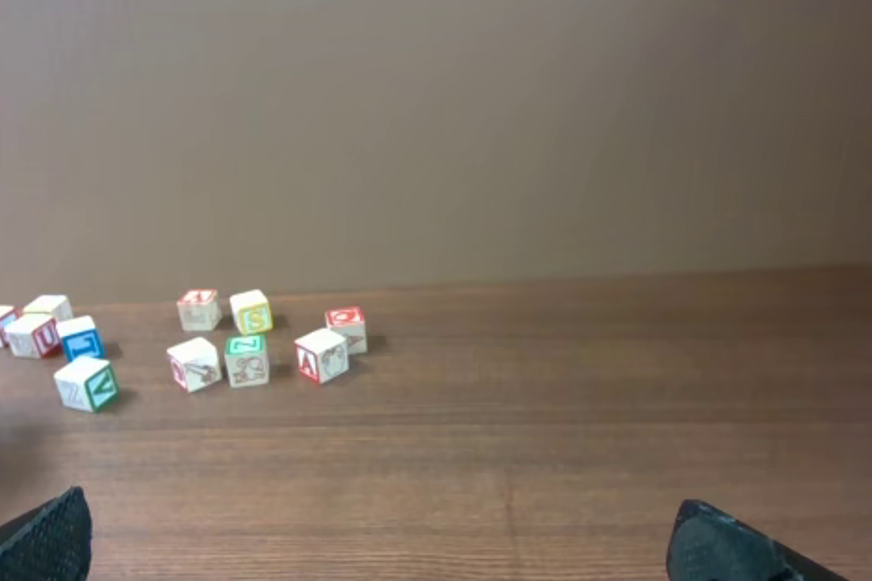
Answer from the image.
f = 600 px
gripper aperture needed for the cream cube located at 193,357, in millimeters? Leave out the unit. 37
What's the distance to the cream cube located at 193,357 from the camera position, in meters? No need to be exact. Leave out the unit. 0.47
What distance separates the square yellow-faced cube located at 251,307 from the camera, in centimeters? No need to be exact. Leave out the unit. 54
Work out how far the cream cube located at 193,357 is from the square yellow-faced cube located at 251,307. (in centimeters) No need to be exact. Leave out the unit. 9
